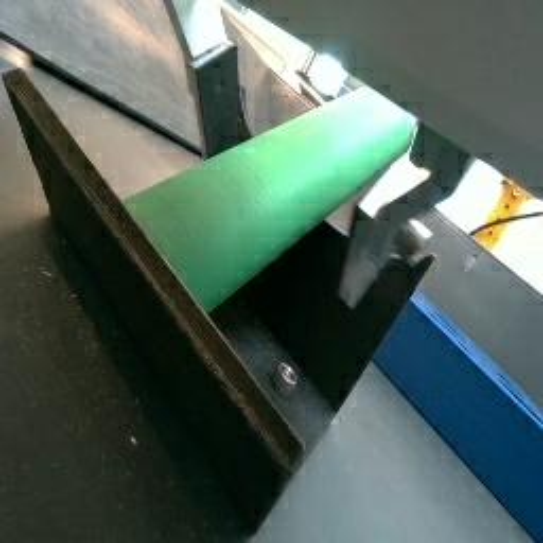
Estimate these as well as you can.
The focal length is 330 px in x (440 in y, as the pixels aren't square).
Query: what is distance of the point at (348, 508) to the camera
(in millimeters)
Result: About 125 mm from the camera.
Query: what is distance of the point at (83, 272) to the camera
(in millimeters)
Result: About 122 mm from the camera.
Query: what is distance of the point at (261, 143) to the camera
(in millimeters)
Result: About 135 mm from the camera.
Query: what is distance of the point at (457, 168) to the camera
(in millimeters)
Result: About 91 mm from the camera.
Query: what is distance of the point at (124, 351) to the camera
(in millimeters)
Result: About 107 mm from the camera.
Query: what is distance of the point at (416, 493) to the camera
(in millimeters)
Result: About 168 mm from the camera.
